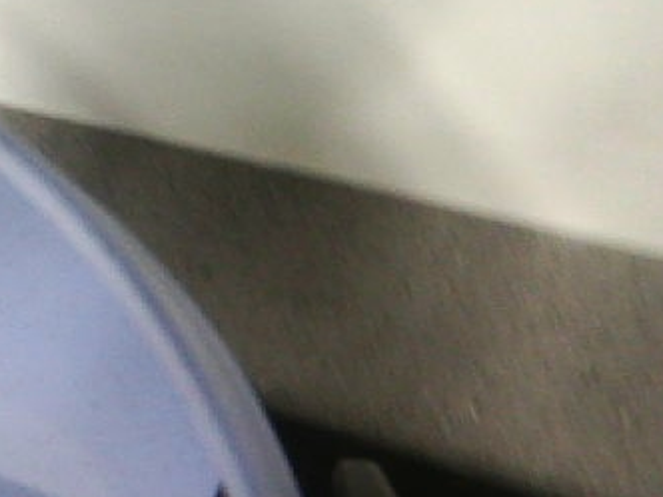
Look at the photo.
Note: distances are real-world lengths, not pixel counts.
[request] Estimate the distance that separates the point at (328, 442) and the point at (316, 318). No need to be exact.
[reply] Roughly 5 centimeters in a straight line.
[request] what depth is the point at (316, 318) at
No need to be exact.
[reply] The camera is 39 centimeters from the point at (316, 318).
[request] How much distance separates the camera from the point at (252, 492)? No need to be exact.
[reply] Depth: 10 centimeters.
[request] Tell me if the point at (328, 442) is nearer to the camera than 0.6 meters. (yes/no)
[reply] Yes
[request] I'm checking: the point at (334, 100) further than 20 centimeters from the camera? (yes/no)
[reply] Yes
